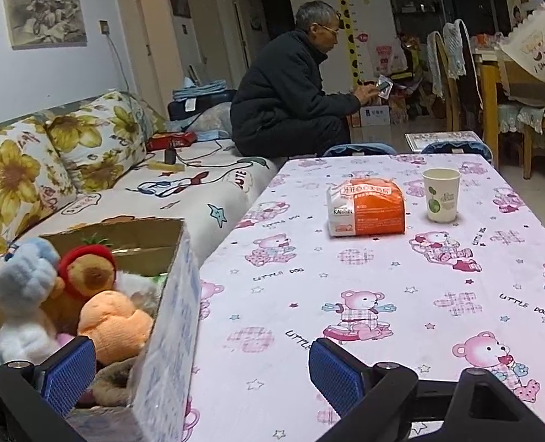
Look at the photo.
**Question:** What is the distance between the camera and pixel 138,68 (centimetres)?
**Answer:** about 254.2 cm

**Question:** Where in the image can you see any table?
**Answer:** 447,282

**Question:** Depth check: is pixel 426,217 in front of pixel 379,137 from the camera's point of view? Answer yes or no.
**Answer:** yes

